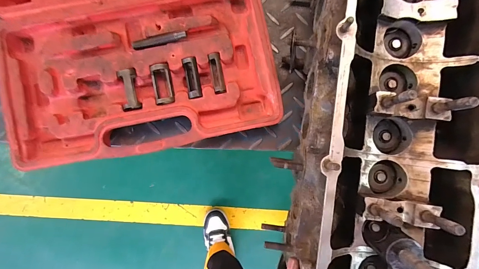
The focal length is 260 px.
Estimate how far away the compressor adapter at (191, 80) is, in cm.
33.2
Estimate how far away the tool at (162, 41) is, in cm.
32.8
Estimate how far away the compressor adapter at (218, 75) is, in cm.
33.5
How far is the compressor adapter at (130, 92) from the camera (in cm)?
32.8
